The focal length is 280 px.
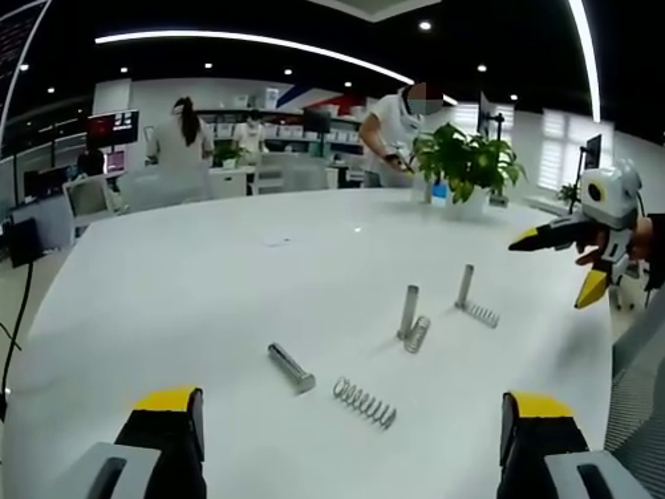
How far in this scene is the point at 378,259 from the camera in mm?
491

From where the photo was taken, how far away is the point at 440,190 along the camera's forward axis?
1170 millimetres

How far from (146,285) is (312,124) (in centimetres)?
417.3

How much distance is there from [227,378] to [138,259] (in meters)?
0.37

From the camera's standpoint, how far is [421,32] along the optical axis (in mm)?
2949

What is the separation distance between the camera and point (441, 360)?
0.789 feet

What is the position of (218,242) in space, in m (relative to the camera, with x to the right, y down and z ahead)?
(-0.235, -0.017, 0.546)

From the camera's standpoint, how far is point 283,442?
0.16 meters

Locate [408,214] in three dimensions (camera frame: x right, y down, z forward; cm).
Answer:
(24.9, -11.8, 90.4)

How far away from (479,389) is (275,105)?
583.8 cm

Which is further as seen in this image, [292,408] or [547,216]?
[547,216]

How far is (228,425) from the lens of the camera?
6.47 inches

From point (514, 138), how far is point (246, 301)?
5413 millimetres

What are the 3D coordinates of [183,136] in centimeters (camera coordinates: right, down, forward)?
(-125.0, -94.7, 197.3)

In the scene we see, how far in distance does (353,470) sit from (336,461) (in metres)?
0.01

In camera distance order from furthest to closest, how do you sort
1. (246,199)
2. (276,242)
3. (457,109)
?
(457,109) > (246,199) > (276,242)

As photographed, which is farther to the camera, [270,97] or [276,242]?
[270,97]

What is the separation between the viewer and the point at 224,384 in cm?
20.3

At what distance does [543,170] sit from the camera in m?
3.67

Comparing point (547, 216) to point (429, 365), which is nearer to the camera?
point (429, 365)

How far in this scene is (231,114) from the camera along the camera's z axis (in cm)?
478.3

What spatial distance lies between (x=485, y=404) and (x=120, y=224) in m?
0.95

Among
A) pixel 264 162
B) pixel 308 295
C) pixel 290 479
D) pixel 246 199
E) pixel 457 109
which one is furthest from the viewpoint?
pixel 457 109
